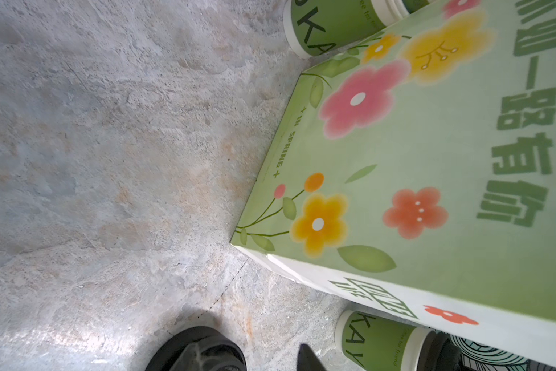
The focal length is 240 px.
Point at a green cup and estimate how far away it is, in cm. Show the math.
Location: (385, 345)
Endpoints: (336, 346), (422, 368)
Apparent size = sqrt((422 - 336)^2 + (368 - 346)^2) = 89 px
Real size ≈ 11.0 cm
Distance from the camera = focal length * real size / apparent size = 240 * 11.0 / 89 = 29.7 cm
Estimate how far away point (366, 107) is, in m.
0.180
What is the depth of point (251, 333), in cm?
26.4
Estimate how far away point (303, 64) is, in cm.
28.9
